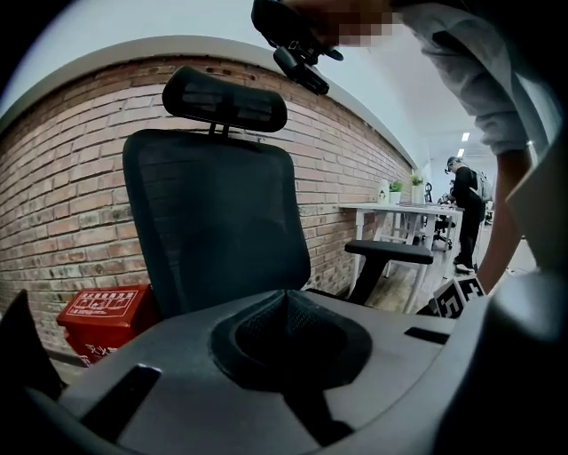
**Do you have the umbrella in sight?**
no

